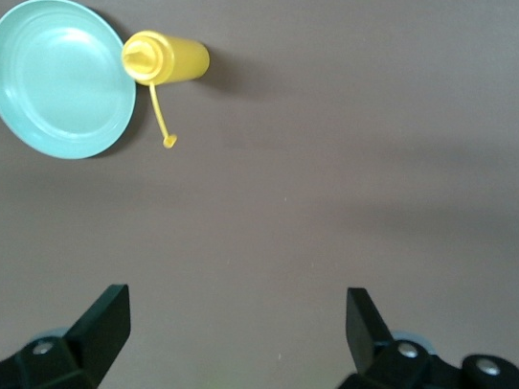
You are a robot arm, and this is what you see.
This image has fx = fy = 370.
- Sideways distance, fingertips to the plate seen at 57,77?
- 0.259 m to the left
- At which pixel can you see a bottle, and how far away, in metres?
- 166,58, 0.329 m
